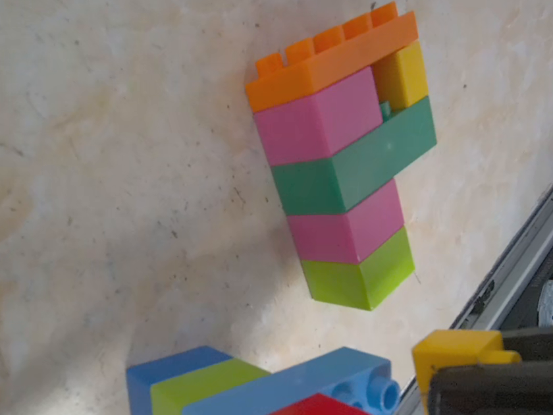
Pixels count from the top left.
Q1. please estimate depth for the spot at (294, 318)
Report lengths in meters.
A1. 0.178

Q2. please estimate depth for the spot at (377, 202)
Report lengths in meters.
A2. 0.163

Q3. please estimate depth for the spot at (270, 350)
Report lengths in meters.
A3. 0.170

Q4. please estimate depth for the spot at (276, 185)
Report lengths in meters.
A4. 0.170

